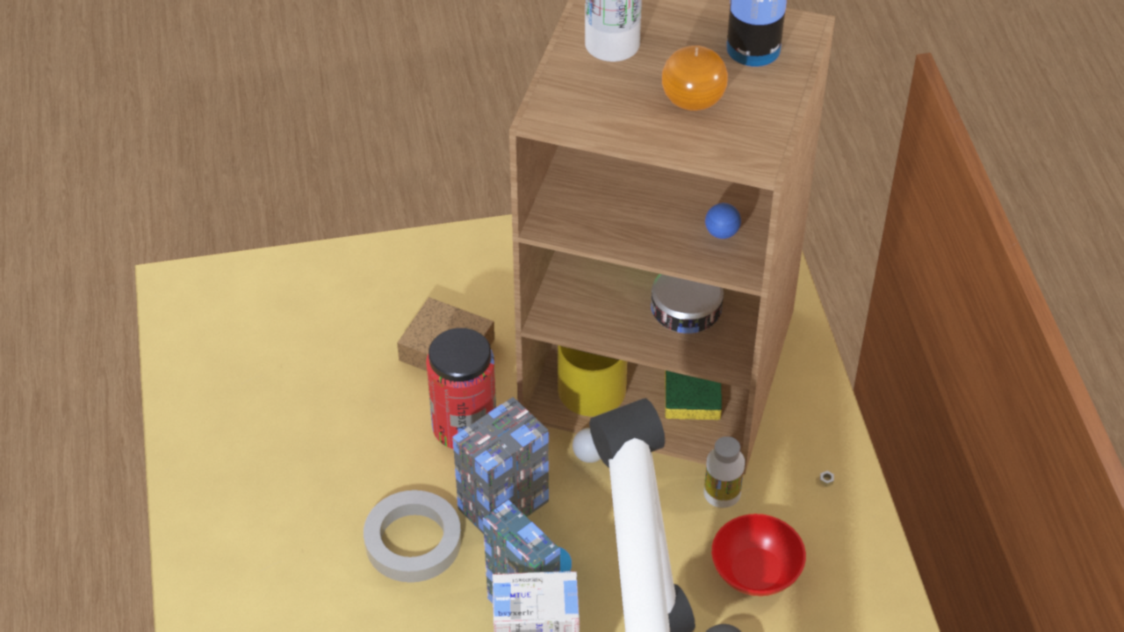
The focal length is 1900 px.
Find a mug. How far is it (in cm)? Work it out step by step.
Position in the image: (590, 381)
Edges: (558, 377), (625, 393)
Span in pixels = sqrt((625 - 558)^2 + (393 - 377)^2) = 69 px
Actual span ≈ 8.7 cm
Distance = focal length * actual span / span in pixels = 1900 * 8.7 / 69 = 239.6 cm
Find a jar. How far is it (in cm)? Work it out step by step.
Position in the image: (459, 381)
Edges: (428, 389), (494, 385)
Span in pixels = sqrt((494 - 428)^2 + (389 - 385)^2) = 66 px
Actual span ≈ 7.9 cm
Distance = focal length * actual span / span in pixels = 1900 * 7.9 / 66 = 227.4 cm
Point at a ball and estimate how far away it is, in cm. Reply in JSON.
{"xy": [585, 447], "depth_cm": 230.9}
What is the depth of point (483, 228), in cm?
259.3
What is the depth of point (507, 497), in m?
2.223
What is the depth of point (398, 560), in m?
2.219
